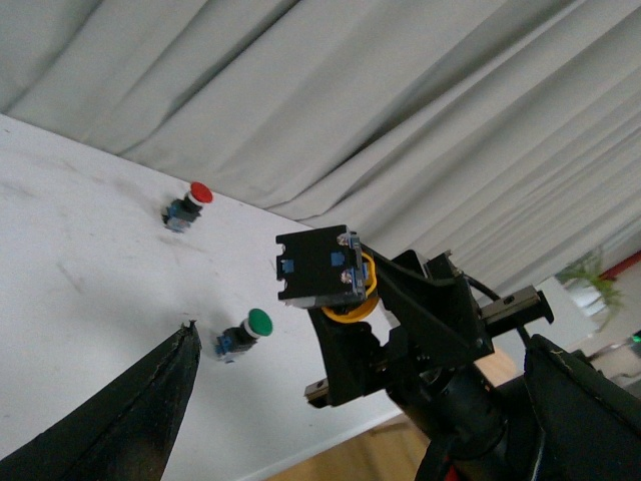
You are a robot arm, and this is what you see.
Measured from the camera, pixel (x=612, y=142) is 115.4 cm away.
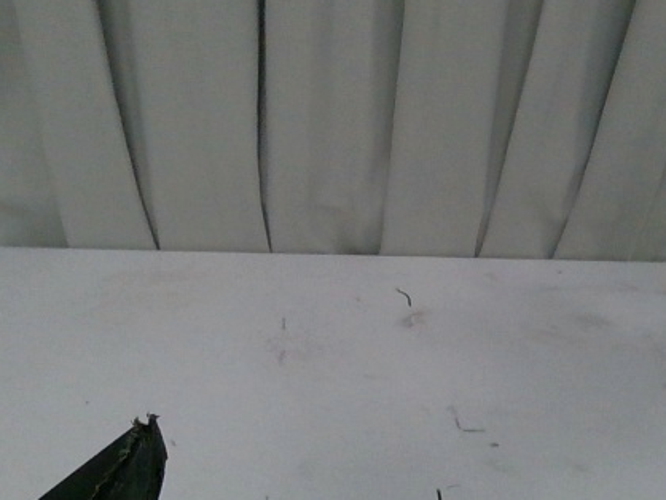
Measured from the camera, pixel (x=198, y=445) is 44.5 cm away.
